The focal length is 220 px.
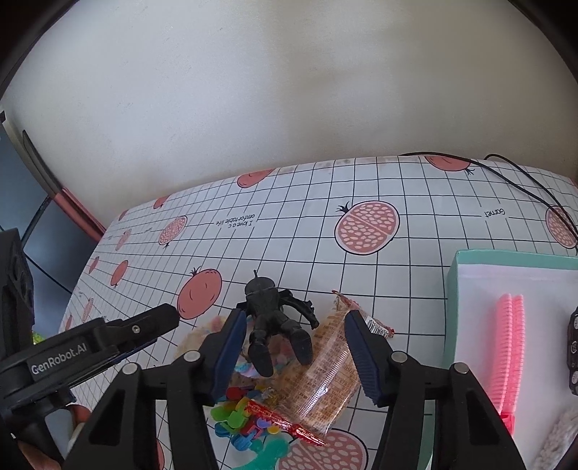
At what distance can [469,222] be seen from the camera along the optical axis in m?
0.17

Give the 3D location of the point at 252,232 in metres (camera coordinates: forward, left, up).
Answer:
(0.260, 0.050, 0.018)

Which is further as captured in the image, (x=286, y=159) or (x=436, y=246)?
(x=286, y=159)

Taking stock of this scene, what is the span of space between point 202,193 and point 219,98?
0.18m

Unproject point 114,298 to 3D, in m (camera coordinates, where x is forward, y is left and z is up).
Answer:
(0.295, 0.326, -0.091)

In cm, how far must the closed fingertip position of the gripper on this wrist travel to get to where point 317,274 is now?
7.0

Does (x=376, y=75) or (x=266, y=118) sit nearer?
(x=376, y=75)

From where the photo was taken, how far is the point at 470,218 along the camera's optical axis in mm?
168

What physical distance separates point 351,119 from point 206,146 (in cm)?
28.3

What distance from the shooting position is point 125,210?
622 mm

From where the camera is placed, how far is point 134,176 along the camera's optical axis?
491mm

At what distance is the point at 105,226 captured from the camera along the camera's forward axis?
0.75m

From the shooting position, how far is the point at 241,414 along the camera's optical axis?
10.2 centimetres

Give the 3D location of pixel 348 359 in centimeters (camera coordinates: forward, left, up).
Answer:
(11.9, -3.3, -6.7)

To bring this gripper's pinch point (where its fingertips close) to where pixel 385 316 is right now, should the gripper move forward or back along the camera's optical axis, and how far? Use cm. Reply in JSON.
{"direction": "forward", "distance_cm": 2.2}

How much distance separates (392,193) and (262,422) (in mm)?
241

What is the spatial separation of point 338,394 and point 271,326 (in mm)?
60

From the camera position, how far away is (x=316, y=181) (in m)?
0.28

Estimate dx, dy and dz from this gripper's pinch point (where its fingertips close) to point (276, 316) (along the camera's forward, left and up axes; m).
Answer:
(0.007, 0.013, -0.007)

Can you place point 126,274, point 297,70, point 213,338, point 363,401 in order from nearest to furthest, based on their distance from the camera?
point 213,338 < point 363,401 < point 297,70 < point 126,274

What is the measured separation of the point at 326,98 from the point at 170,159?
0.37 meters

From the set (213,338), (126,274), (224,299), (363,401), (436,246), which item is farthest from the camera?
(126,274)

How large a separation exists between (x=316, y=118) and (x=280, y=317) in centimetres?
31.2

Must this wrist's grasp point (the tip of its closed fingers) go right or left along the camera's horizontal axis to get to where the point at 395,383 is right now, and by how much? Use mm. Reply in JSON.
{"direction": "right", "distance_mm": 35}

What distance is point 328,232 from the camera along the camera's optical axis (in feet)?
0.72

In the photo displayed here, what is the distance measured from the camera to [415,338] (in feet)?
0.43
